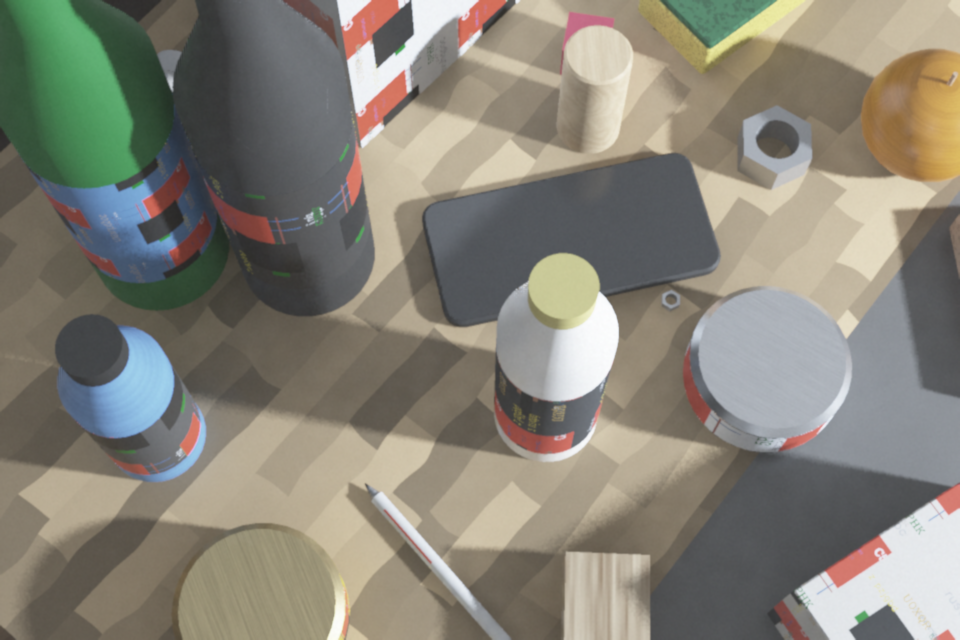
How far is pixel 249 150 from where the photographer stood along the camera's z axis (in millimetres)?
587

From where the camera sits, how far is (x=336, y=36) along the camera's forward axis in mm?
699

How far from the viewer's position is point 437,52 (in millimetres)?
794

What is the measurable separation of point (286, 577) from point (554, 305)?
209mm

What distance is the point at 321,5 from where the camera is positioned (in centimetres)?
68.3

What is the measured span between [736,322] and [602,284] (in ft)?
0.26

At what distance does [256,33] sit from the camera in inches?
21.46

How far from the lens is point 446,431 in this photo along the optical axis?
29.10 inches

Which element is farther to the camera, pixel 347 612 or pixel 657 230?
pixel 657 230

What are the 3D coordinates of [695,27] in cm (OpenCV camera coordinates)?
(12.4, -16.9, 79.2)

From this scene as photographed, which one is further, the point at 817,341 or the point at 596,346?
the point at 817,341

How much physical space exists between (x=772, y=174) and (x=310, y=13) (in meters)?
0.27

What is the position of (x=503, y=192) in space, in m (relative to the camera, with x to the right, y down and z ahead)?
(0.013, -0.073, 0.782)

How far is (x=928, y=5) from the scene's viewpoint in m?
0.84

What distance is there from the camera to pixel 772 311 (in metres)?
0.73

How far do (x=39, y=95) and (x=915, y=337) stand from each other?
1.562 feet

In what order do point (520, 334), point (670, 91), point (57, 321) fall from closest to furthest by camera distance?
point (520, 334) < point (57, 321) < point (670, 91)
